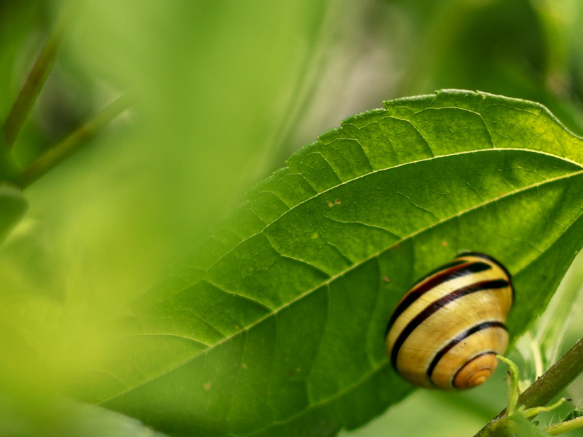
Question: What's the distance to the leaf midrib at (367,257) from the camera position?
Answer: Around 5.7 inches.

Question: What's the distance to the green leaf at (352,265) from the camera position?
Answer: Around 5.7 inches.

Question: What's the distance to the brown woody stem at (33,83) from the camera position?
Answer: Around 6.6 inches.

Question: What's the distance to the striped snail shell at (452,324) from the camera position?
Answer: Around 6.6 inches.

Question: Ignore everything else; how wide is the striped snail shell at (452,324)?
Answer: Approximately 0.9 inches.

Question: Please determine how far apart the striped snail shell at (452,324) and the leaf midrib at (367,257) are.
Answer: Close to 1.0 inches.

